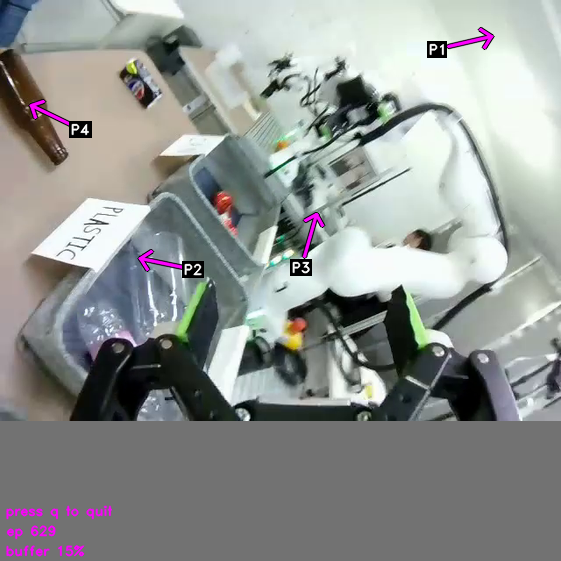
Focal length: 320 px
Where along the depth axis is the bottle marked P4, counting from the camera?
297 millimeters
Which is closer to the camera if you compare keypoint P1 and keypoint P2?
keypoint P2
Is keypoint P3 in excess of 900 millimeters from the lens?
yes
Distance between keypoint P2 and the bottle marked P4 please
271 millimeters
